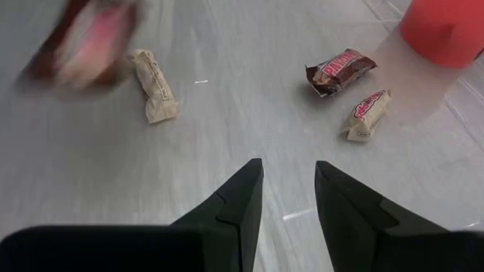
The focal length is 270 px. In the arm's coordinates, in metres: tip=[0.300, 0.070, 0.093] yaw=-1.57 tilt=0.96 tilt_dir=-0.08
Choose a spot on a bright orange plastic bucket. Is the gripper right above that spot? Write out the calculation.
Bright orange plastic bucket: at (464, 14)
Where the gripper would land: (262, 229)
Offset right in the picture ≈ 0.213 m
Offset up in the picture ≈ 0.218 m
Picture right, in the arm's axes = (cos(yaw), sin(yaw)) = (cos(-1.57), sin(-1.57)) = (0.001, -1.000)
Picture up, in the arm's axes = (-sin(yaw), cos(yaw)) = (1.000, 0.001)
Move = offset right * picture right + offset up * picture up = 0.213 * (0.001, -1.000) + 0.218 * (1.000, 0.001) = (0.218, -0.213) m
Target = tip + move = (0.300, 0.070) + (0.218, -0.213) = (0.518, -0.143) m
Length of the move = sqrt(0.218^2 + (-0.213)^2) = 0.305 m
Lined up (within 0.02 m)? 0.305 >= 0.02, so no
